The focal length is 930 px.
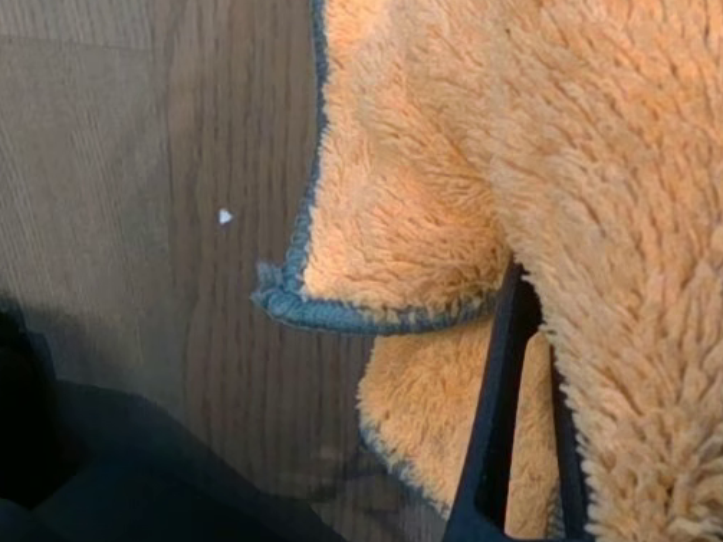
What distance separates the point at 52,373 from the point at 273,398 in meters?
0.130

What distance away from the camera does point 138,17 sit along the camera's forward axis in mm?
471

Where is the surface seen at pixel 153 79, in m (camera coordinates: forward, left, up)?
(0.483, 0.100, 0.094)

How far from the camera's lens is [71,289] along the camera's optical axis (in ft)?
1.798

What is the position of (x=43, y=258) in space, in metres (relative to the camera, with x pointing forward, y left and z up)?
(0.544, 0.169, 0.007)

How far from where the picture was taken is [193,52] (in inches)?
18.58

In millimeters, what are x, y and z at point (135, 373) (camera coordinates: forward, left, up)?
(563, 126, -58)

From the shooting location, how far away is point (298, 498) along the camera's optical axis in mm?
577

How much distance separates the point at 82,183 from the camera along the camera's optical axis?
0.517 m

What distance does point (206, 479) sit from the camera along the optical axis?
585mm

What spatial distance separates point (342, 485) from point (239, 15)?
276 millimetres

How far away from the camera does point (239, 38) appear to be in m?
0.463

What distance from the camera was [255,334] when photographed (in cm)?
53.4

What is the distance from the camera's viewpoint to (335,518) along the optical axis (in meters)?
0.577
